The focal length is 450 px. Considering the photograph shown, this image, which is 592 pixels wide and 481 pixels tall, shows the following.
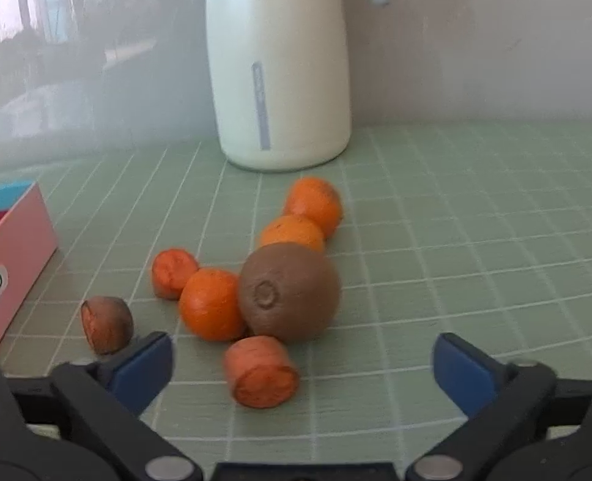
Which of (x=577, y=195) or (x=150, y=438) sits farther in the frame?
(x=577, y=195)

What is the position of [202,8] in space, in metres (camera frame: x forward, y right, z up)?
(0.446, -0.103, 0.253)

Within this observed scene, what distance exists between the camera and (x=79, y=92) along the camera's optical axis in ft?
1.615

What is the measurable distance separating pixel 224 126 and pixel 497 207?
0.821ft

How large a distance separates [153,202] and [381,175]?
200mm

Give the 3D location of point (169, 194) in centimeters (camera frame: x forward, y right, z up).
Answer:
(39.2, -11.3, 4.0)

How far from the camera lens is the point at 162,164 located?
451 mm

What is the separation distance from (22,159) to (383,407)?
56.6 cm

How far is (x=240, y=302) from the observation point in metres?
0.207

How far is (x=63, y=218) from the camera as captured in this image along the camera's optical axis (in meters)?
0.374

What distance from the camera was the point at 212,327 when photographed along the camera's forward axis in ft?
0.727

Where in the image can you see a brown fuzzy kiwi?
[289, 292]

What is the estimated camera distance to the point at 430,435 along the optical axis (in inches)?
6.92

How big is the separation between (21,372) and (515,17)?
1.870 feet

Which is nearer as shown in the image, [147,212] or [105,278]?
[105,278]

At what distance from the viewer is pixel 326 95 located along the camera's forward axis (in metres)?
0.384

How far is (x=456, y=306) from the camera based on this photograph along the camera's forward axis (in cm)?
24.2
